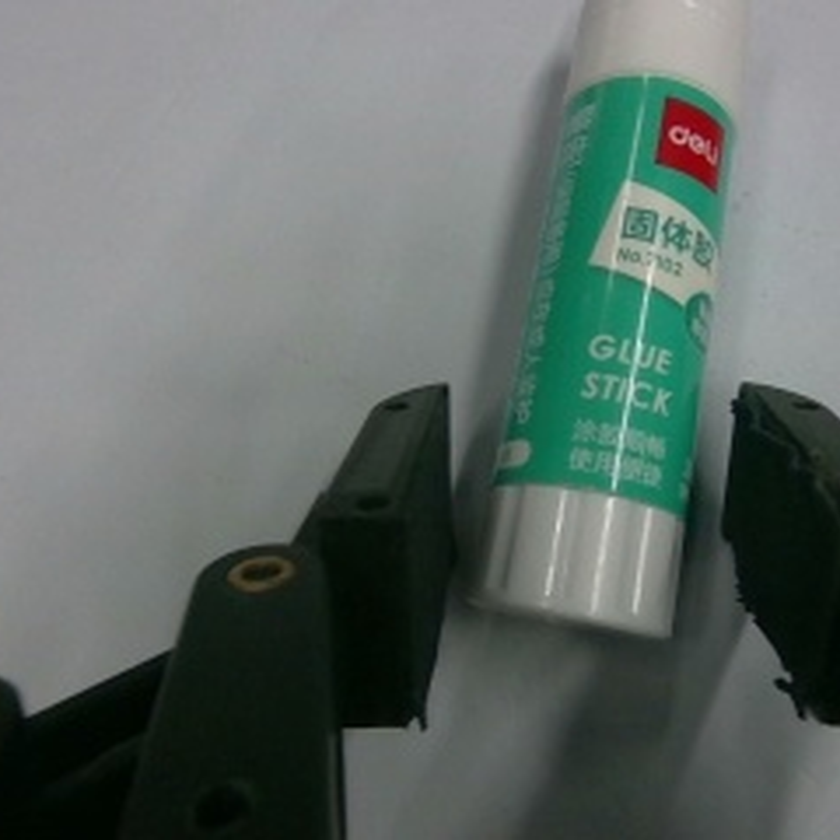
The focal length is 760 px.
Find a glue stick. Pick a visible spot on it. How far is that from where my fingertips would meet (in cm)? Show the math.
Where the fingertips would meet: at (590, 464), depth: about 11.2 cm
Glue stick: at (579, 551), depth: about 8.2 cm
Forward = object depth - fingertip depth = 8.2 - 11.2 = -3.0 cm
Right of the fingertips: about -0.4 cm
Down from the fingertips: about 0.8 cm
Total distance = sqrt(forward^2 + right^2 + down^2) = sqrt((-3.0)^2 + (-0.4)^2 + 0.8^2) = 3.1 cm
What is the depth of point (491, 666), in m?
0.103
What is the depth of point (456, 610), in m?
0.105
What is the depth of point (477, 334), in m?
0.116
